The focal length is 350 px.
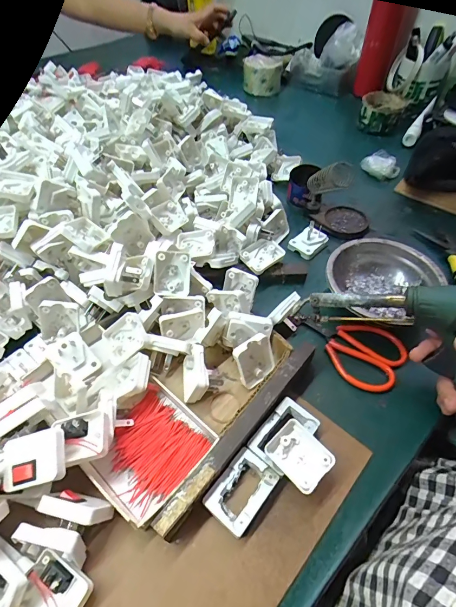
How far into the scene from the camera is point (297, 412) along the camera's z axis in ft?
1.081

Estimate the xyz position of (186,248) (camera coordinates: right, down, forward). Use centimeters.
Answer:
(-5.3, -7.0, 44.5)

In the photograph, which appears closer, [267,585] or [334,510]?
[267,585]

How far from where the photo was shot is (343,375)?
364 mm

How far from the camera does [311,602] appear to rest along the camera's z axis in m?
0.257

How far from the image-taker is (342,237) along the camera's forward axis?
1.603 ft

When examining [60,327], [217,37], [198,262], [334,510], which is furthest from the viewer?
[217,37]

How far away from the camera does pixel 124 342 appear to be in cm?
36.1

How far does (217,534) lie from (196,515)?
0.023 metres

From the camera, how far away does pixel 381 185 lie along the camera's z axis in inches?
21.41

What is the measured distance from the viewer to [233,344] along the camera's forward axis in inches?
14.28

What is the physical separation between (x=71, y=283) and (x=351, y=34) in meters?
0.680

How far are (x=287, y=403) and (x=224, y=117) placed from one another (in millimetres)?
530

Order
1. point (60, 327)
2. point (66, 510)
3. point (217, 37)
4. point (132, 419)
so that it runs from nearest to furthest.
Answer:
point (66, 510) < point (132, 419) < point (60, 327) < point (217, 37)

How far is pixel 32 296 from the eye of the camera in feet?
1.229

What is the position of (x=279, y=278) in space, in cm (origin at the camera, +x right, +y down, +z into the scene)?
(6.4, -3.2, 44.3)

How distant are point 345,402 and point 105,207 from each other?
0.352 meters

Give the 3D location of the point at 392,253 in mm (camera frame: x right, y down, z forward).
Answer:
(198, -60, 423)

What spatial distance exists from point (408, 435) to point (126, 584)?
267 millimetres

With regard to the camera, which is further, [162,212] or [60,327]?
[162,212]

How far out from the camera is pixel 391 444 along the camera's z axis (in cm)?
32.3

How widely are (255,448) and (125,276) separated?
8.44 inches

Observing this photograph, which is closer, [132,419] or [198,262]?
[132,419]
